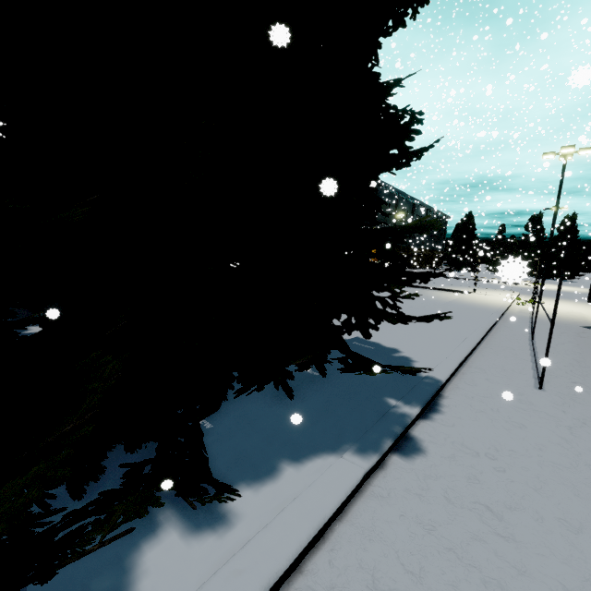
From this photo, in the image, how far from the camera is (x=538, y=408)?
5.45 m

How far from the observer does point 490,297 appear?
2091 cm

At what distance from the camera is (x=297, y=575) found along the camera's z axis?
240cm

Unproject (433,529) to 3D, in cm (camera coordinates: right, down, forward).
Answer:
(134, 228, 288)

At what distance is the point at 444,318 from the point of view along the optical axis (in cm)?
503

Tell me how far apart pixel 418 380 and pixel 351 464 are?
10.3 feet

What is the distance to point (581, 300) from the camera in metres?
24.8

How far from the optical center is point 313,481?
3158 mm

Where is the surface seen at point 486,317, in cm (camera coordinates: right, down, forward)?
(867, 99, 1343)

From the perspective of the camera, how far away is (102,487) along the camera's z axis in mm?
2971

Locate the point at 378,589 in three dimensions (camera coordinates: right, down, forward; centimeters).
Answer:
(65, 232, 233)

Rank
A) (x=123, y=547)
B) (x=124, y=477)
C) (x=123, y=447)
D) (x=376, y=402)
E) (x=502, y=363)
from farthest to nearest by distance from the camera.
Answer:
(x=502, y=363) > (x=376, y=402) > (x=123, y=447) > (x=124, y=477) > (x=123, y=547)

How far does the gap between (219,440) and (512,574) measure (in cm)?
313

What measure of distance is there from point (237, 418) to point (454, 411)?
374 centimetres

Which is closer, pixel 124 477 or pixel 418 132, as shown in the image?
pixel 124 477

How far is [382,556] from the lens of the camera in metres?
2.59

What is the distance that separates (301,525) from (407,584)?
36.7 inches

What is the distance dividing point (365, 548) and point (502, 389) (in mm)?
5153

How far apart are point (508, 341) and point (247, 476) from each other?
34.1 feet

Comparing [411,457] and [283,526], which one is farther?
[411,457]

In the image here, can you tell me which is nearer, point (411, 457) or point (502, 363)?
point (411, 457)

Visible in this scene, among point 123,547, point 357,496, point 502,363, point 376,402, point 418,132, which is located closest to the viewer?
point 123,547

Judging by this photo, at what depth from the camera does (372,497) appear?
3.21 m
